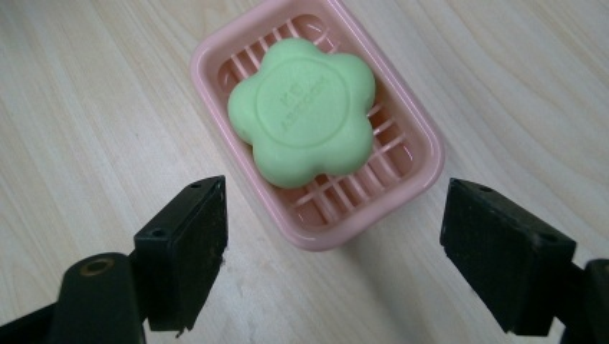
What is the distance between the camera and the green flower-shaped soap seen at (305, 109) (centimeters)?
13 cm
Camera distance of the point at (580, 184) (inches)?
6 in
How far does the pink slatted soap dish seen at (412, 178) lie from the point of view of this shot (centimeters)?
14 cm
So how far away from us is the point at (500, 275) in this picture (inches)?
3 in
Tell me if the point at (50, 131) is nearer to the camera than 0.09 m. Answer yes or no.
no
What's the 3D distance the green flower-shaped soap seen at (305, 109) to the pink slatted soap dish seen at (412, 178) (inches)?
2 in
